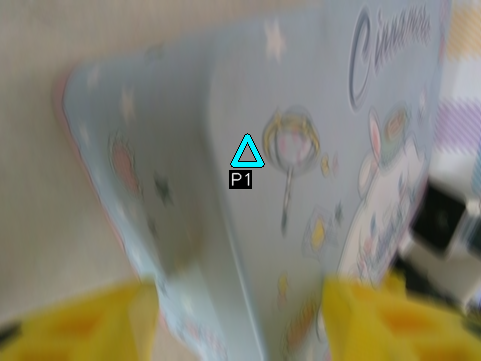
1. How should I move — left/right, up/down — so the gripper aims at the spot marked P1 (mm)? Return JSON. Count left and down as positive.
{"left_mm": -1, "down_mm": -54}
